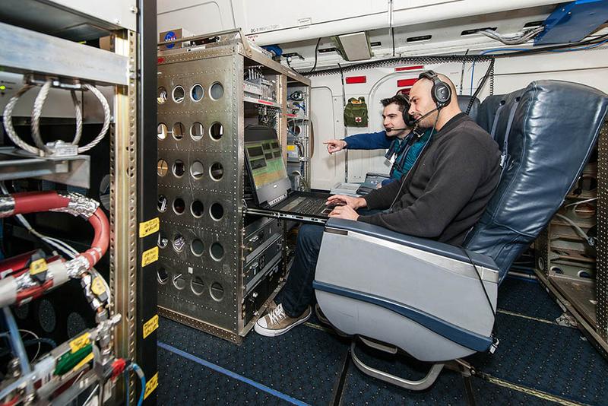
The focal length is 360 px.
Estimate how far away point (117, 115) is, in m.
0.90
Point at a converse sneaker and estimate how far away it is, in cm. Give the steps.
Pixel: (279, 321)
Opposite edges: (254, 328), (311, 313)
Apparent size = √((311 − 254)² + (328 − 313)²) = 59 px
Actual size ≈ 25.8 cm
Distance from the camera = focal length × actual size / apparent size = 360 × 25.8 / 59 = 157.4 cm
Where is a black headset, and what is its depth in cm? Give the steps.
Pixel: (438, 89)
Opposite edges: (426, 71), (448, 104)
Apparent size = √((448 − 426)² + (104 − 71)²) = 40 px
Actual size ≈ 15.3 cm
Distance from the camera = focal length × actual size / apparent size = 360 × 15.3 / 40 = 137.7 cm
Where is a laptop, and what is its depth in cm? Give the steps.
Pixel: (277, 181)
Opposite edges: (245, 128), (309, 222)
Apparent size = √((309 − 245)² + (222 − 128)²) = 114 px
Actual size ≈ 51.2 cm
Distance from the camera = focal length × actual size / apparent size = 360 × 51.2 / 114 = 161.7 cm
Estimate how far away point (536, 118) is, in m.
1.08
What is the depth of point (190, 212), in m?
1.52
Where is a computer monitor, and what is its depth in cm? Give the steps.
Pixel: (265, 163)
Opposite edges: (257, 125), (273, 201)
Apparent size = √((273 − 257)² + (201 − 125)²) = 78 px
Actual size ≈ 35.7 cm
Distance from the camera = focal length × actual size / apparent size = 360 × 35.7 / 78 = 164.8 cm
